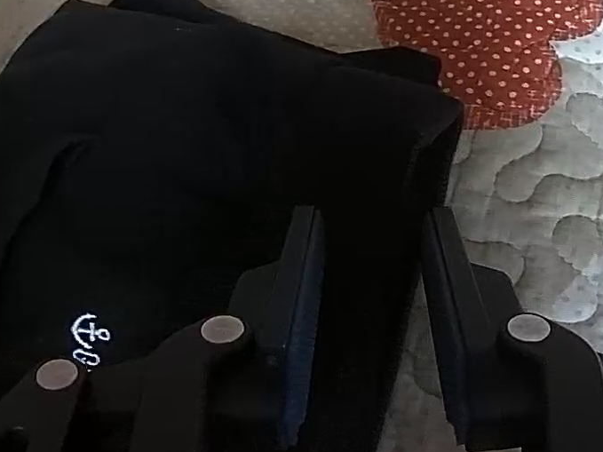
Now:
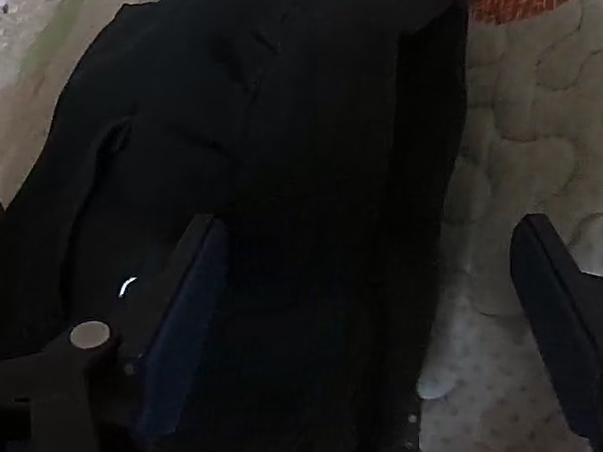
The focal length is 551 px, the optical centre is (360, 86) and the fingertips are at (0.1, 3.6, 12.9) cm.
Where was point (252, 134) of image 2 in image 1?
[252, 199]
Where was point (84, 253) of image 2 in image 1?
[22, 272]
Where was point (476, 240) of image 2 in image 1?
[424, 324]
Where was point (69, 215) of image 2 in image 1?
[9, 220]
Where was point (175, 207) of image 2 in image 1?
[157, 256]
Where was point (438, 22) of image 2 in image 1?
[444, 133]
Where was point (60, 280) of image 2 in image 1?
out of view
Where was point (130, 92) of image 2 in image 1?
[98, 110]
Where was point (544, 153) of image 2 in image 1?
[495, 256]
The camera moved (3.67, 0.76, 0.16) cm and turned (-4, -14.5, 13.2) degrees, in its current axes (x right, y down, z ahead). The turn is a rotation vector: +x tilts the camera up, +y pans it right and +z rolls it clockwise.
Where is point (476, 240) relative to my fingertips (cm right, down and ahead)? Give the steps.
Same point in image 1: (424, 324)
Lens distortion: significant, but it mostly cancels in the depth
Without the rotation = (424, 324) rotated by (4, 14.5, -13.2) degrees = (621, 258)
Disparity in x = 621 - 476 = 145 px
Pixels from centre = 621 - 360 = 261 px
Depth = (focal length * move right - pixels from centre * move ahead) / disparity = (551 * 3.67 - 261 * 0.16) / 145 = (2022.17 - 41.76) / 145 = 1980.41 / 145 = 13.7 cm
Right of the camera ≈ 3.0 cm
Down from the camera ≈ 4.0 cm
Offset = (right, down, depth) - fingertips = (3.0, 4.0, 13.7) - (0.1, 3.6, 12.9) = (2.9, 0.4, 0.8) cm
Between the fingers? maybe
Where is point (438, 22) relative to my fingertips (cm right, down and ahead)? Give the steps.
Same point in image 1: (444, 133)
Lens distortion: small
Without the rotation = (444, 133) rotated by (4, 14.5, -13.2) degrees = (599, 58)
Disparity in x = 599 - 438 = 161 px
Pixels from centre = 599 - 360 = 239 px
Depth = (focal length * move right - pixels from centre * move ahead) / disparity = (551 * 3.67 - 239 * 0.16) / 161 = (2022.17 - 38.24) / 161 = 1983.93 / 161 = 12.3 cm
Right of the camera = (x - centre x) * depth / focal length = (438 - 360) * 12.3 / 551 = 1.7 cm
Down from the camera = (y - centre y) * depth / focal length = (22 - 86) * 12.3 / 551 = -1.4 cm
Offset = (right, down, depth) - fingertips = (1.7, -1.4, 12.3) - (0.1, 3.6, 12.9) = (1.6, -5.0, -0.6) cm
Between the fingers? no
